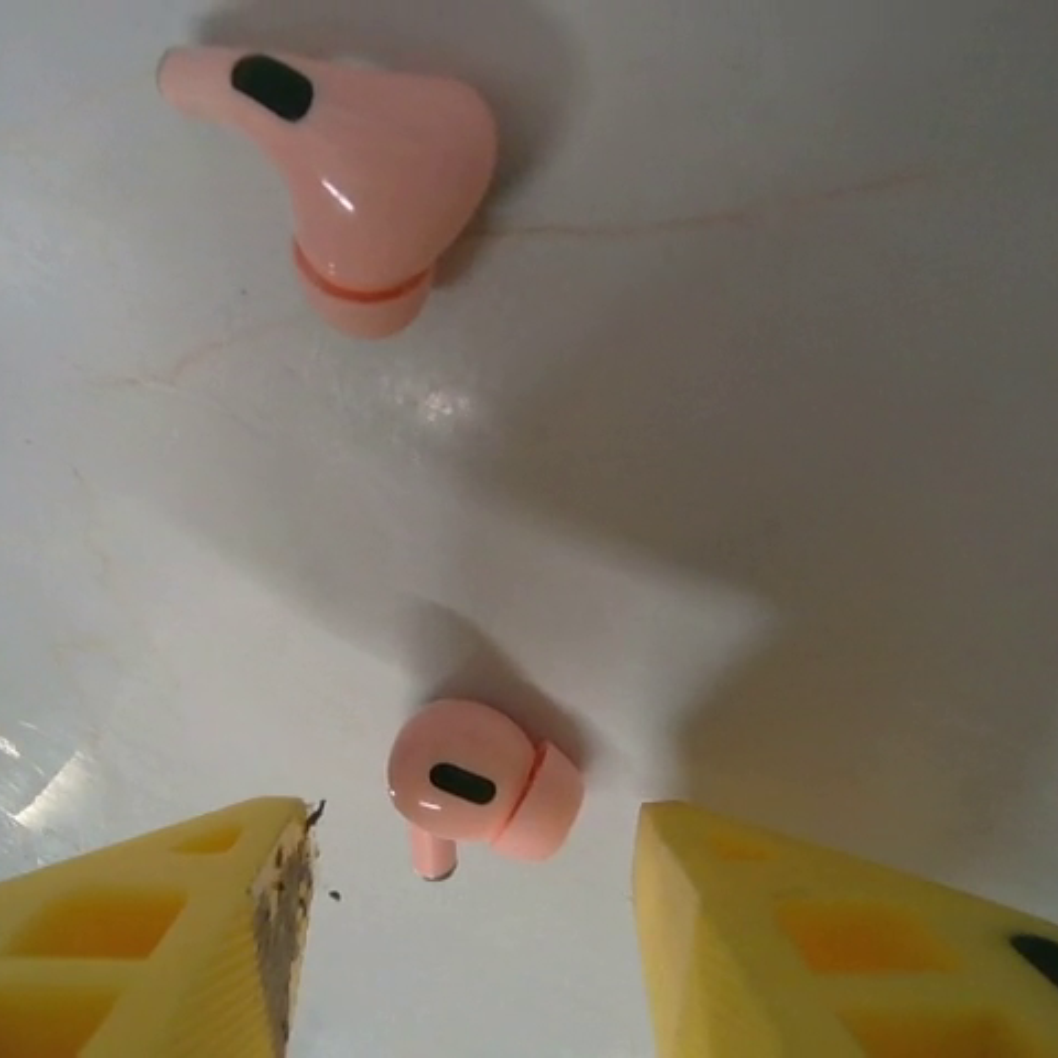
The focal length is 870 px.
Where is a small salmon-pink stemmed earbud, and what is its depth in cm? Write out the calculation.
Location: (384, 155)
Edge pixels: (302, 280), (334, 65)
Size in pixels = √((334 − 302)² + (280 − 65)²) = 217 px
Physical size ≈ 1.6 cm
Distance from the camera = focal length × physical size ÷ size in pixels = 870 × 1.6 ÷ 217 = 6.4 cm
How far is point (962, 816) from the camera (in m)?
0.083
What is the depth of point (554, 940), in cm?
12.1
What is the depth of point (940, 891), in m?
0.069
